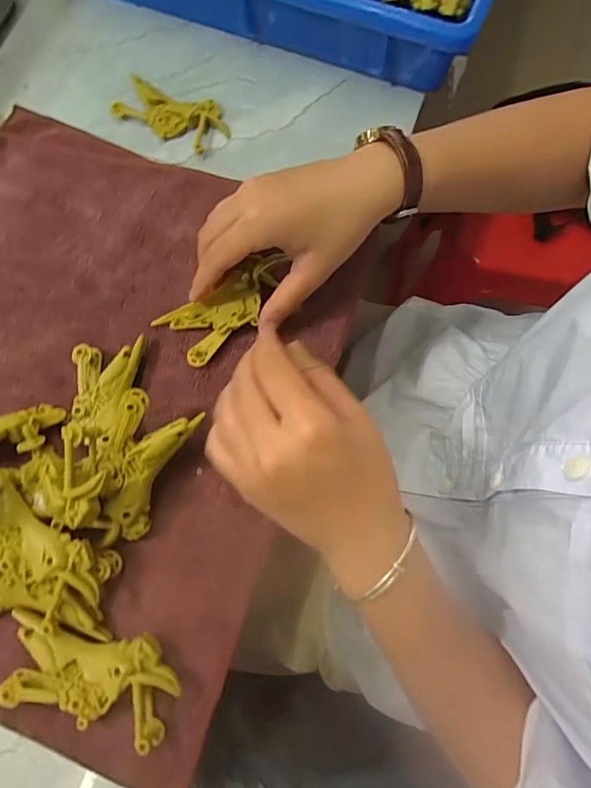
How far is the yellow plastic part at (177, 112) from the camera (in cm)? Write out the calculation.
Endpoints: (110, 108), (230, 136)
True size ≈ 10.4 cm
Size in the image = √((230 - 110)² + (136 - 108)²) = 123 px
Focal length ≈ 450 px
Depth = focal length × true size / size in the image = 450 × 10.4 / 123 = 38.0 cm
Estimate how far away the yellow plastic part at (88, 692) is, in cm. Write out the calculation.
Endpoints: (17, 634), (181, 691)
True size ≈ 9.9 cm
Size in the image = √((181 - 17)² + (691 - 634)²) = 174 px
Depth = focal length × true size / size in the image = 450 × 9.9 / 174 = 25.6 cm
